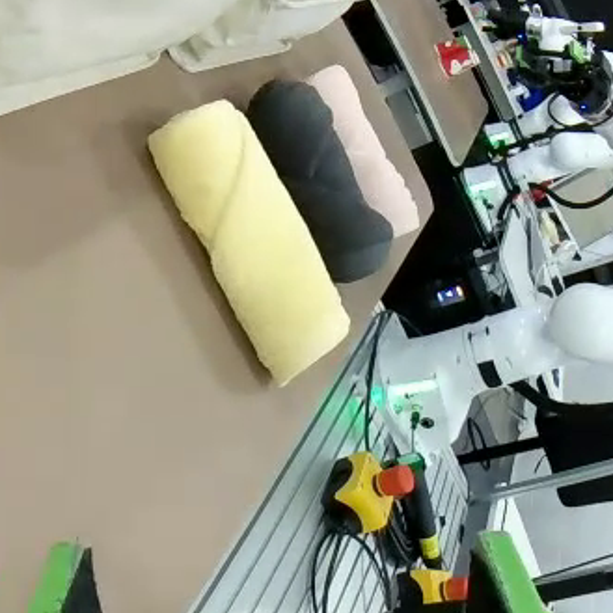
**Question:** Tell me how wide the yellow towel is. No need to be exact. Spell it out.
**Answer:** three inches

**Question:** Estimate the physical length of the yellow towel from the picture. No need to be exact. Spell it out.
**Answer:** eight inches

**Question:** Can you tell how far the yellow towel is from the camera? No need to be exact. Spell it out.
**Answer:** nineteen inches

